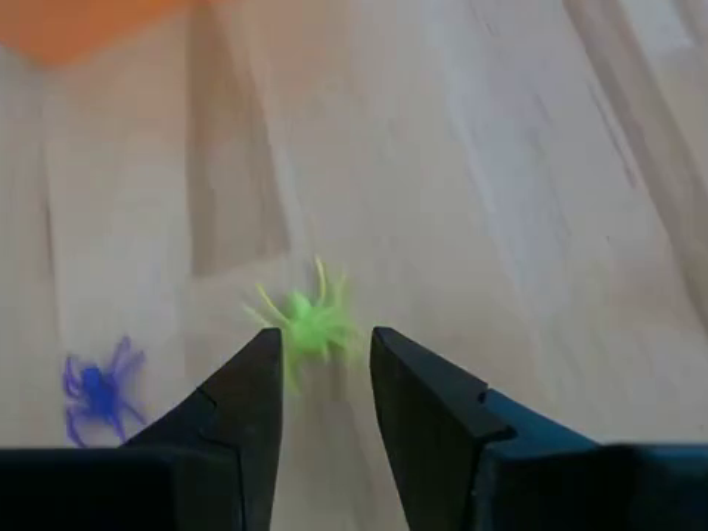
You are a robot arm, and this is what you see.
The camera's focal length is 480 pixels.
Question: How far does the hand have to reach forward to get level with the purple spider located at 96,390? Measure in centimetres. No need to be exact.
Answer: 3 centimetres

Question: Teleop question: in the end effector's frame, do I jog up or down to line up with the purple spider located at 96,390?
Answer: down

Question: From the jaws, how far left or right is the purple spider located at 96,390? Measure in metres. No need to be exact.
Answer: 0.07 metres left

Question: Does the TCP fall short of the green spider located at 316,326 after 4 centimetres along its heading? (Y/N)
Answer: N

